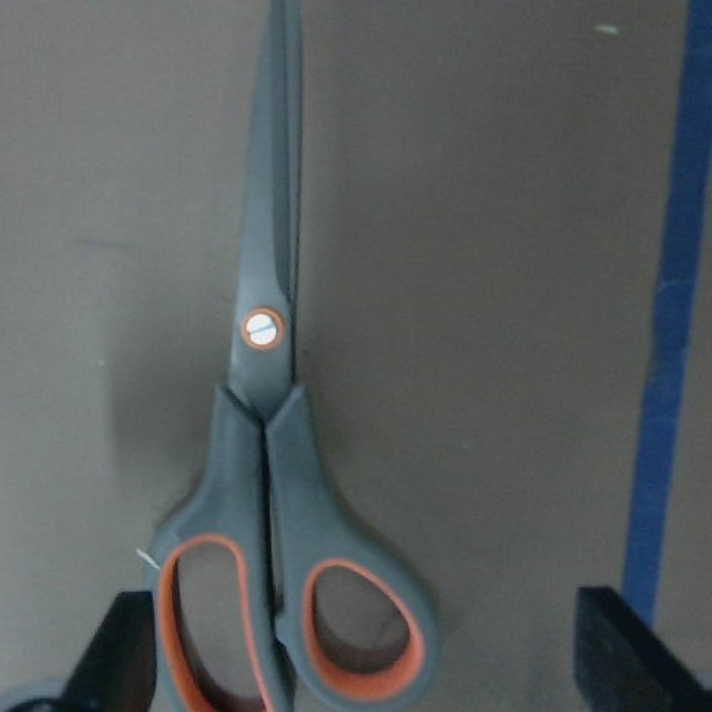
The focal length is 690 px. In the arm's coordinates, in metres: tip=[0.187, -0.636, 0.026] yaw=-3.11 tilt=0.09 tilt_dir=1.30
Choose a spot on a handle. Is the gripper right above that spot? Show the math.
Handle: at (318, 537)
Where the gripper would land: (354, 551)
Offset right in the image: about -0.010 m
Offset up in the image: about 0.004 m
Image right, in the arm's axes = (cos(yaw), sin(yaw)) = (cos(-3.11), sin(-3.11)) = (-1.000, -0.032)
Image up, in the arm's axes = (-sin(yaw), cos(yaw)) = (0.032, -1.000)
Move = offset right * image right + offset up * image up = -0.010 * (-1.000, -0.032) + 0.004 * (0.032, -1.000) = (0.010, -0.004) m
New position = tip + move = (0.187, -0.636) + (0.010, -0.004) = (0.197, -0.640) m
Distance to move = sqrt(0.010^2 + (-0.004)^2) = 0.011 m
Lined up (within 0.02 m)? 0.011 < 0.02, so yes
